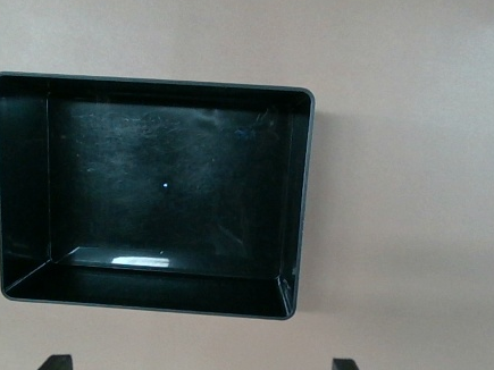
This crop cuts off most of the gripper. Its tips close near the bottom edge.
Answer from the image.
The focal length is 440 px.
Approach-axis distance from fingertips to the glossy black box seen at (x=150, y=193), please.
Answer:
roughly 15.6 inches
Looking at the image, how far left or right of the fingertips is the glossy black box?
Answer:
3.6 inches to the left
